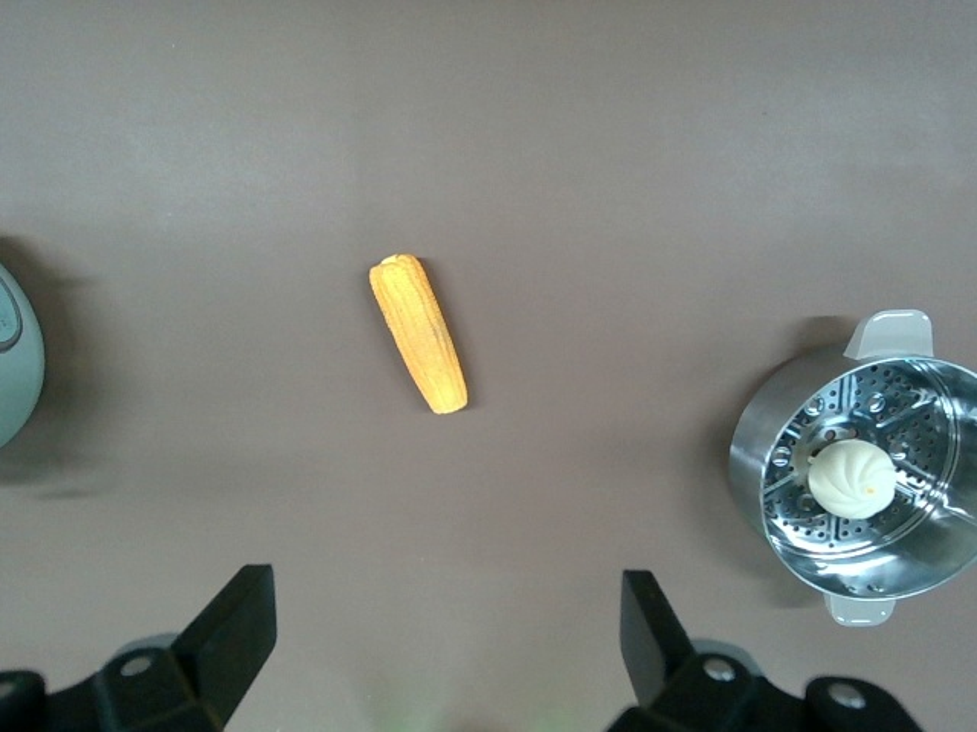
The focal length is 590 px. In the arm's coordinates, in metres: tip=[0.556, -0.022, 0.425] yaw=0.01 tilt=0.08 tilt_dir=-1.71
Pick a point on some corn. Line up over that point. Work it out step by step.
Corn: at (399, 281)
Where the gripper would land: (481, 346)
Gap right in the image ≈ -0.072 m
Gap up in the image ≈ 0.066 m
Image right, in the arm's axes = (cos(yaw), sin(yaw)) = (cos(0.01), sin(0.01)) = (1.000, 0.010)
Image up, in the arm's axes = (-sin(yaw), cos(yaw)) = (-0.010, 1.000)
Move = gap right * image right + gap up * image up = -0.072 * (1.000, 0.010) + 0.066 * (-0.010, 1.000) = (-0.073, 0.065) m
New position = tip + move = (0.556, -0.022) + (-0.073, 0.065) = (0.483, 0.043) m
Distance to move = sqrt((-0.073)^2 + 0.065^2) = 0.098 m
Already lined up (within 0.02 m)? 0.098 >= 0.02, so no
